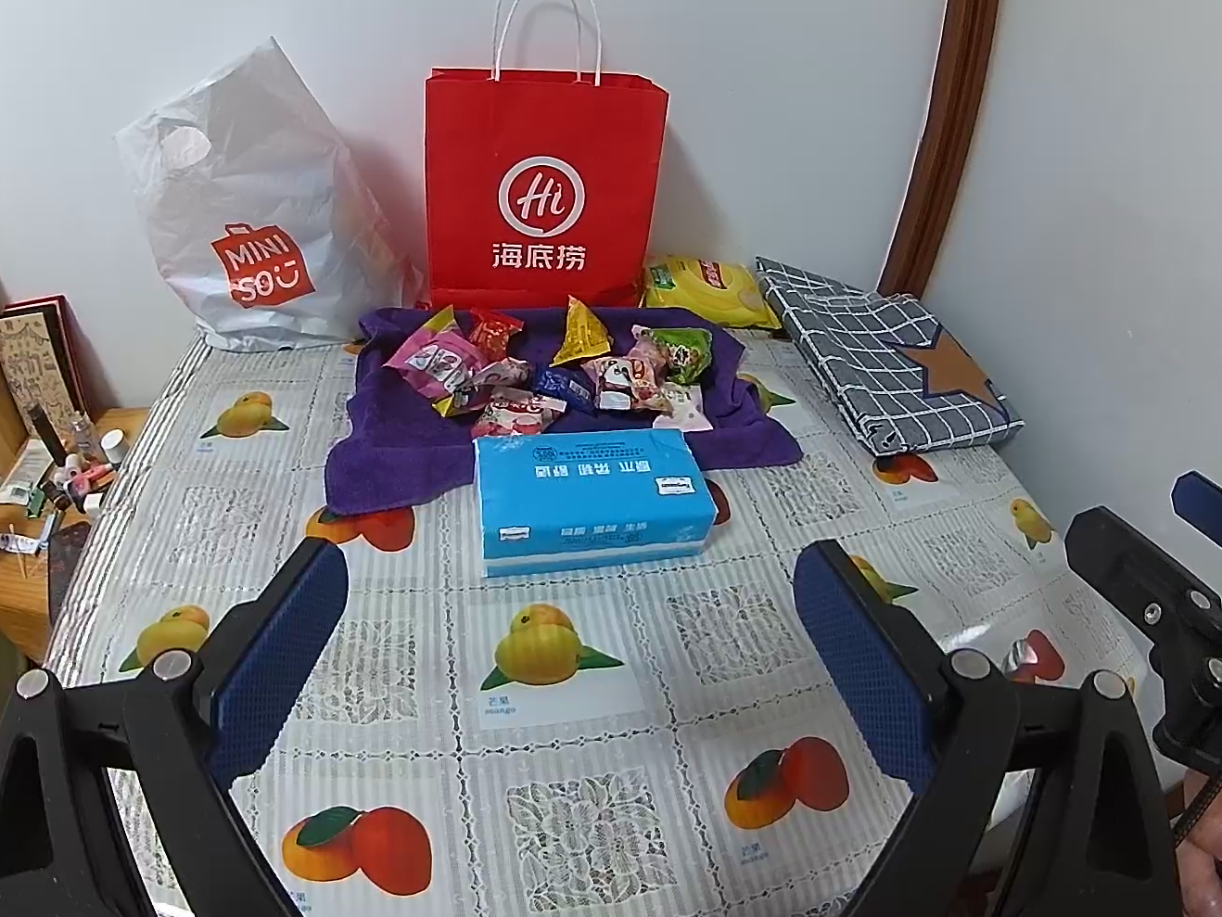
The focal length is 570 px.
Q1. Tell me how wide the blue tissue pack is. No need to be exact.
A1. 4 in

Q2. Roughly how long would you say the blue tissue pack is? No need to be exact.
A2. 6 in

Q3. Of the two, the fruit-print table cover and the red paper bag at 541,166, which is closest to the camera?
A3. the fruit-print table cover

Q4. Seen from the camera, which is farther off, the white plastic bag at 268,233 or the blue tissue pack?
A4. the white plastic bag

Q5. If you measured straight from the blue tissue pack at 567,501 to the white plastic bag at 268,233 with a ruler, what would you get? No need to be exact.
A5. 15 in

